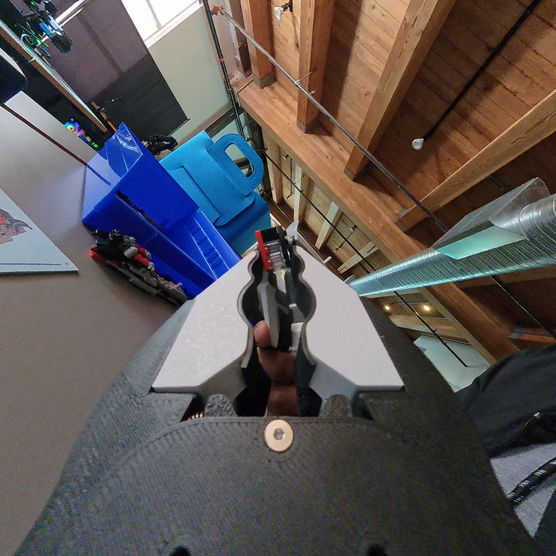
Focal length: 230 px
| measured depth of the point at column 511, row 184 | 233 cm |
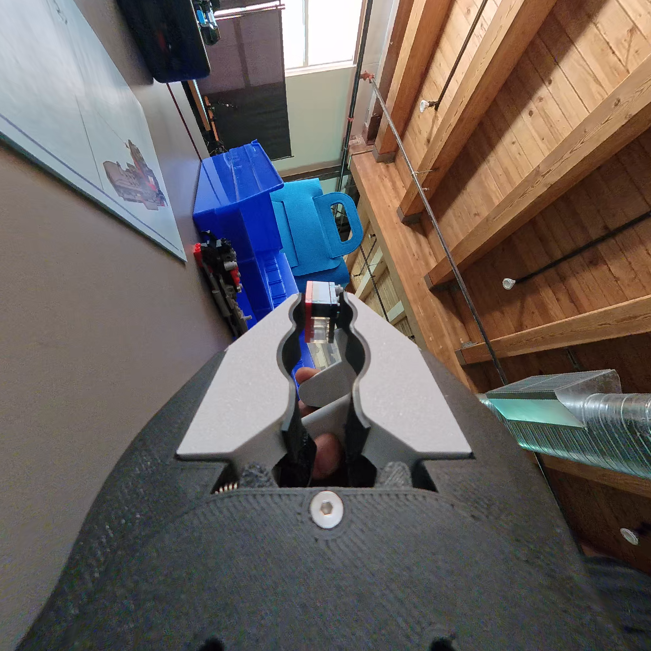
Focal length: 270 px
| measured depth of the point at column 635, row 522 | 246 cm |
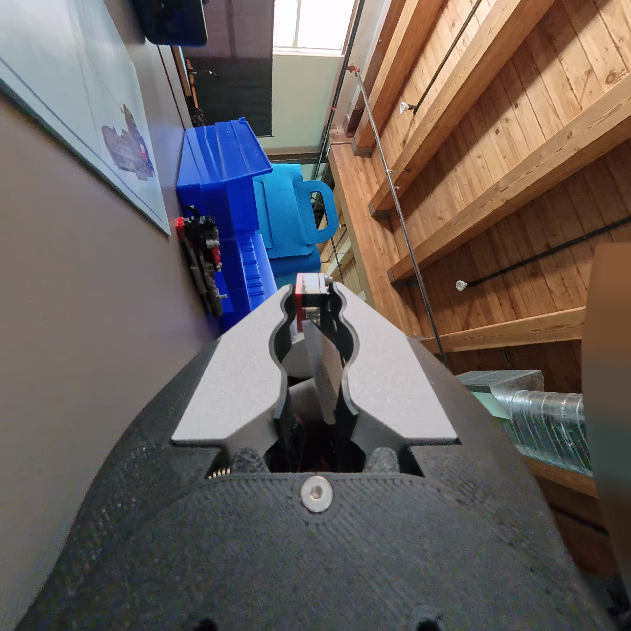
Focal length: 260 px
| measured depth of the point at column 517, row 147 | 239 cm |
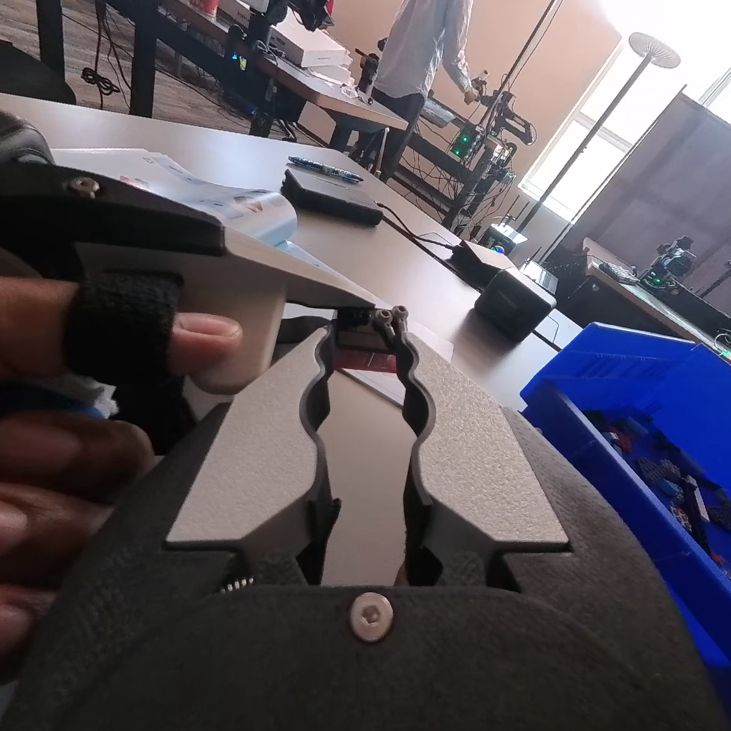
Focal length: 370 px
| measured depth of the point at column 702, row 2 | 252 cm |
